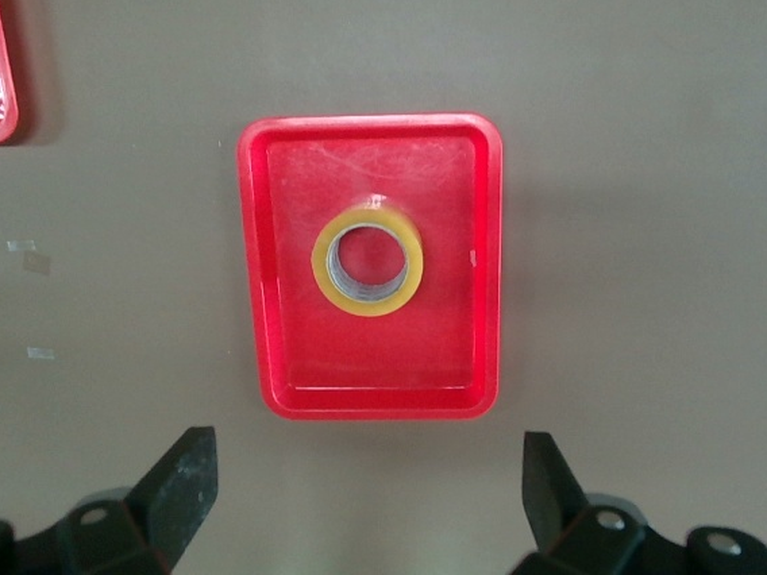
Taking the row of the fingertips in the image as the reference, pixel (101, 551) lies below it.
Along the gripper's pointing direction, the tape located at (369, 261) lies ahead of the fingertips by 0.415 m.
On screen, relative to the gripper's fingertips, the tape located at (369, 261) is higher.
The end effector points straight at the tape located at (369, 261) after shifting 0.028 m to the left and 0.003 m up.
